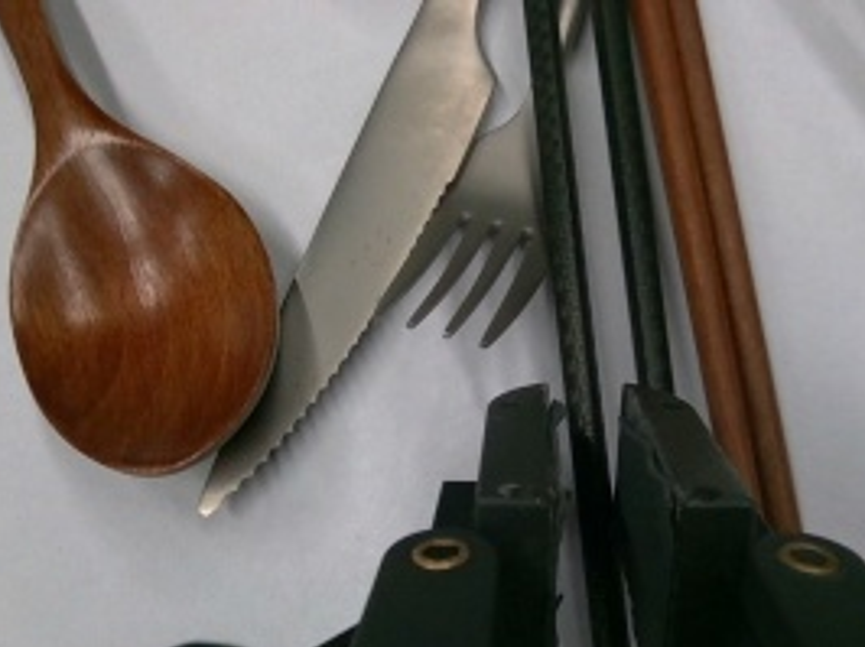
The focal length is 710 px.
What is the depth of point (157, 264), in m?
0.113
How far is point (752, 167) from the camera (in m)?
0.134
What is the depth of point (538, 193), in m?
0.130
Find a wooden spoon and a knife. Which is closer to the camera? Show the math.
Wooden spoon: at (141, 277), depth ~ 11.2 cm
Knife: at (440, 82), depth ~ 13.8 cm
Comparison: 11.2 < 13.8
Closer to the camera: wooden spoon
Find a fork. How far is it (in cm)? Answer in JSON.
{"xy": [486, 209], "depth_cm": 12.8}
